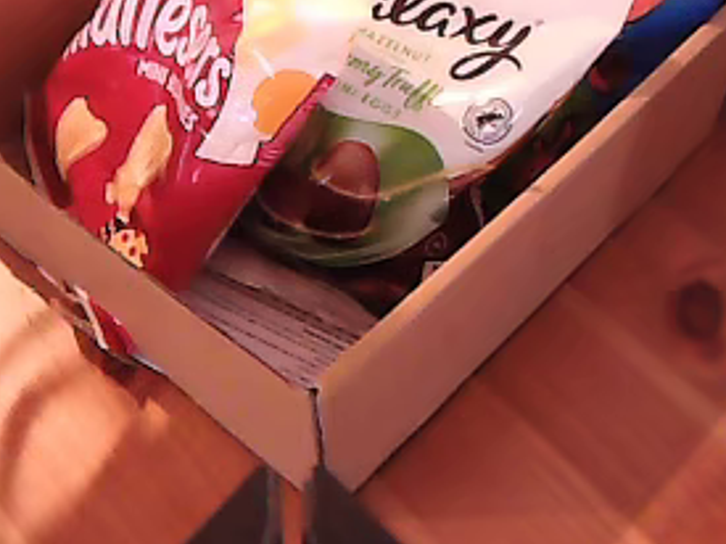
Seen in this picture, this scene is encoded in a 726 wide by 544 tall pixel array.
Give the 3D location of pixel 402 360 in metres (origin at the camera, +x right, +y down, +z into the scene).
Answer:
(0.010, 0.023, 0.313)

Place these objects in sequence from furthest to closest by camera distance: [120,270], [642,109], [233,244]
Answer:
1. [233,244]
2. [642,109]
3. [120,270]

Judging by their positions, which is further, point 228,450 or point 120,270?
point 228,450

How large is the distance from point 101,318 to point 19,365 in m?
0.042

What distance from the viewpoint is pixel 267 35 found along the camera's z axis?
333 mm

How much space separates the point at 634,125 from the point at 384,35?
3.10 inches

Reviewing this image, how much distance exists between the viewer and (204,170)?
34.4 centimetres

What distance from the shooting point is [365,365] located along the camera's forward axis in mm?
295

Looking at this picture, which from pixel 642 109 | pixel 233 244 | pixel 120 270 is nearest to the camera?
pixel 120 270

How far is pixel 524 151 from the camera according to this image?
1.210 feet

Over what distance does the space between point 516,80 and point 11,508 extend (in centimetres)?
19.4

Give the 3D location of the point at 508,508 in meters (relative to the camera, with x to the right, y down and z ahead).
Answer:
(0.041, 0.068, 0.348)

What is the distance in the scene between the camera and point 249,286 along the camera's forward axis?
386mm

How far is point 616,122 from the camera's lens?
34.4 centimetres

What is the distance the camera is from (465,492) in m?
0.351

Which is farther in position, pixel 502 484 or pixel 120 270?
pixel 502 484

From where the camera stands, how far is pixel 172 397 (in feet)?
1.212

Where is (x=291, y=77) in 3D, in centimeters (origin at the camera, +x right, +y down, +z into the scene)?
(-2.0, -5.4, 33.3)

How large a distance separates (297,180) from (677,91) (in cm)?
11.6

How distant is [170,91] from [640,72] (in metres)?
0.144

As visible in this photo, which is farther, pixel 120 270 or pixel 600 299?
pixel 600 299

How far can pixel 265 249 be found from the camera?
0.384 m
